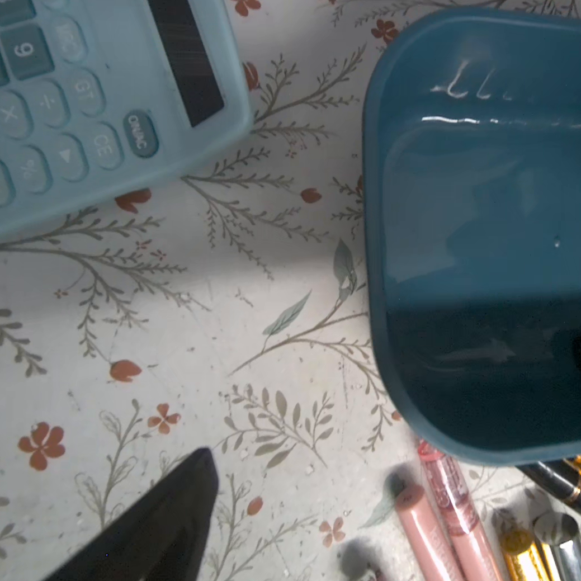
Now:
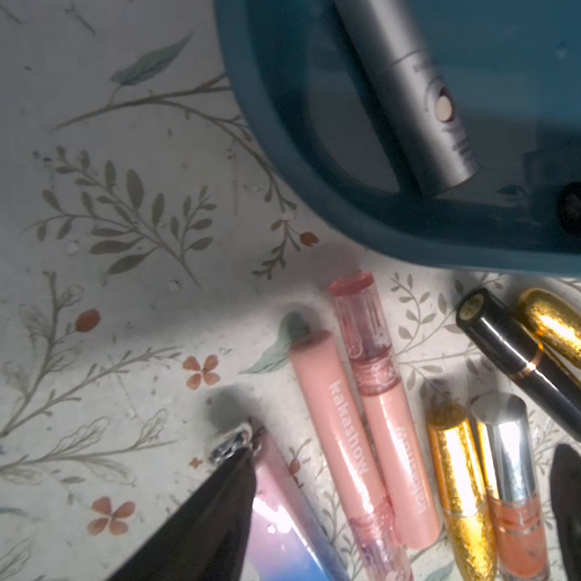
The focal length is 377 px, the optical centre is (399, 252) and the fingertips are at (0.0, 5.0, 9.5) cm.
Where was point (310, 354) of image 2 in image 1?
[411, 509]
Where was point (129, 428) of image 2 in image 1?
out of view
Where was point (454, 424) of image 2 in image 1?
[524, 548]
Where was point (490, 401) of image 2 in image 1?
[547, 520]
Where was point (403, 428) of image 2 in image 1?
[486, 559]
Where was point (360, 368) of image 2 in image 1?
[448, 514]
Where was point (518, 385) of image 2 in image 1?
[568, 505]
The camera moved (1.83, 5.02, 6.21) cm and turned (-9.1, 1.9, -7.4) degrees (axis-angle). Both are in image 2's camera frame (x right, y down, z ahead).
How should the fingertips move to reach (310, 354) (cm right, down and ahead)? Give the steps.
In image 1: (411, 509)
Lens distortion: small, but non-square pixels can throw off triangulation
Depth by eye ≈ 12.9 cm
Right of the camera ≈ -3.1 cm
Down from the camera ≈ 3.3 cm
From the fingertips = (right, down, depth) - fingertips = (-3.1, 3.3, 12.9) - (0.0, 5.0, 9.5) = (-3.1, -1.7, 3.4) cm
Between the fingers? no
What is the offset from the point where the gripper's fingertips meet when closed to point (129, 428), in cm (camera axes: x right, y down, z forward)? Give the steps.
In image 1: out of view, so can't triangulate
Depth by eye ≈ 12.9 cm
Right of the camera ≈ -9.3 cm
Down from the camera ≈ 5.7 cm
From the fingertips = (right, down, depth) - fingertips = (-9.3, 5.7, 12.9) - (0.0, 5.0, 9.5) = (-9.3, 0.7, 3.4) cm
Between the fingers? no
